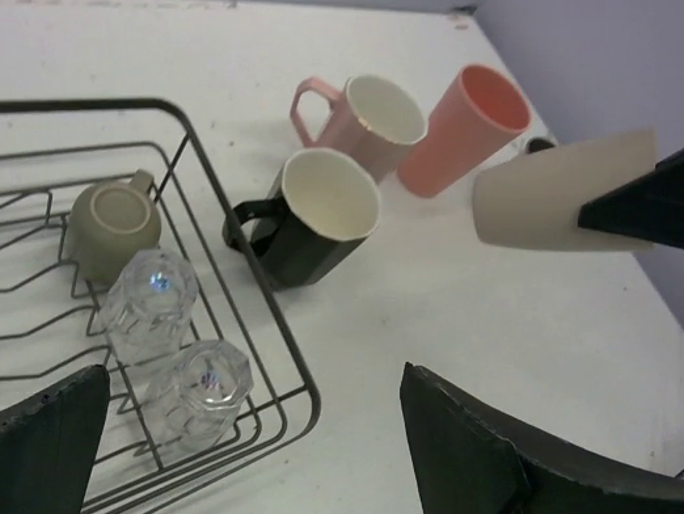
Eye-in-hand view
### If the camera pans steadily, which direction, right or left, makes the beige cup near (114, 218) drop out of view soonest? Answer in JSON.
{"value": "right"}

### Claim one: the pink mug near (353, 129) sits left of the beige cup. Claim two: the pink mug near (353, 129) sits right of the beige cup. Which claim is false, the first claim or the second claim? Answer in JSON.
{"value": "the first claim"}

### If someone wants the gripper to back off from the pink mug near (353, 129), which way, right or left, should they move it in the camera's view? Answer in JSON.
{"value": "left"}

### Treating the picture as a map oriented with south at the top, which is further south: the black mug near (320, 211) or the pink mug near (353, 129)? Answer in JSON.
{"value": "the pink mug"}

